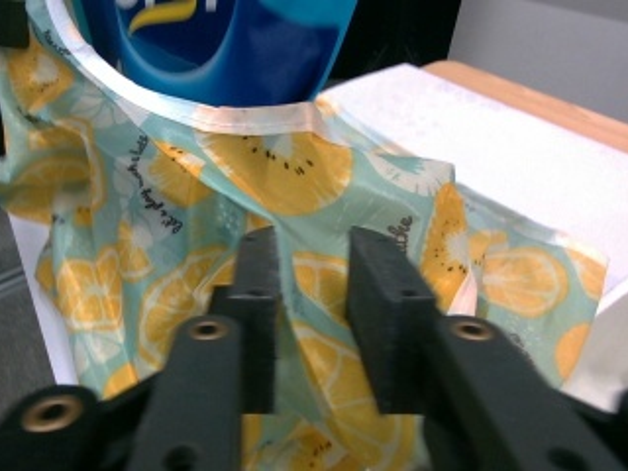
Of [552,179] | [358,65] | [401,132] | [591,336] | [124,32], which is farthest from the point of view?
[358,65]

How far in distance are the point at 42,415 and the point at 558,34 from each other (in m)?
1.643

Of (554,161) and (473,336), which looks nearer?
(473,336)

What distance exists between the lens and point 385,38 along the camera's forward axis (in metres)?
1.436

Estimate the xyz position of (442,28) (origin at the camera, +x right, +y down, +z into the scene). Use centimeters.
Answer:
(40.1, -65.2, 137.6)

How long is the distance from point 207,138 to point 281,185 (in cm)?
2.8

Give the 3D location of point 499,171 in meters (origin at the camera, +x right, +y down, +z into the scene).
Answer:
(0.164, -0.057, 0.394)

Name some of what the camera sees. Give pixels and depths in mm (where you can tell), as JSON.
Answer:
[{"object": "packet", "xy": [224, 50]}, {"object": "bag", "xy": [273, 167], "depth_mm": 131}]

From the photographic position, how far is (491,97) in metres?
0.517

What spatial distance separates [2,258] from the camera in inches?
48.26

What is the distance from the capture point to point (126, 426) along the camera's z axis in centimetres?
6.1

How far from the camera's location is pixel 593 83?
4.404 ft

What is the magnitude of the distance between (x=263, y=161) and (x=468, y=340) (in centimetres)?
8.4

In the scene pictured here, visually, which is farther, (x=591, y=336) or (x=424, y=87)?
(x=424, y=87)

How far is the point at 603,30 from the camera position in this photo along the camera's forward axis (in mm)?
1264

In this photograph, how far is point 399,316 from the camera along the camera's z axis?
75mm

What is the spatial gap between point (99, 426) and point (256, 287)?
0.034 meters

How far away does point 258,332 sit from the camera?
0.246 feet
